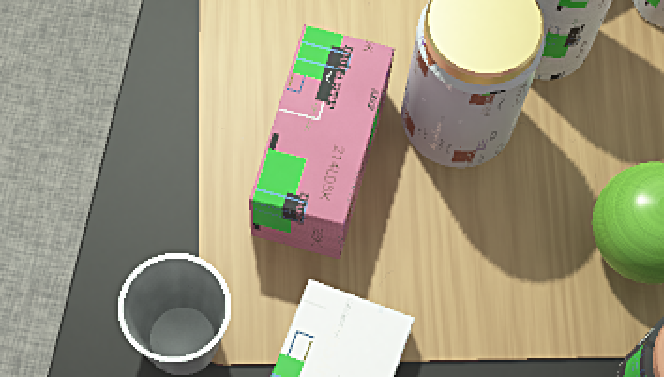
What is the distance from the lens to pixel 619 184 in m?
0.970

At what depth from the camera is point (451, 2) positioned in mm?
911

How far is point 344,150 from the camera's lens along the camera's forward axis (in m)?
0.958

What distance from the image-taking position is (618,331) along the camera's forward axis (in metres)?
0.999

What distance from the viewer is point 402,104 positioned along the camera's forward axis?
1040 millimetres

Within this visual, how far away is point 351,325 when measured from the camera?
96.2 centimetres

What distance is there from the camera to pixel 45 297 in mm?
1819

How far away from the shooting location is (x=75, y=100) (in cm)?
191.2
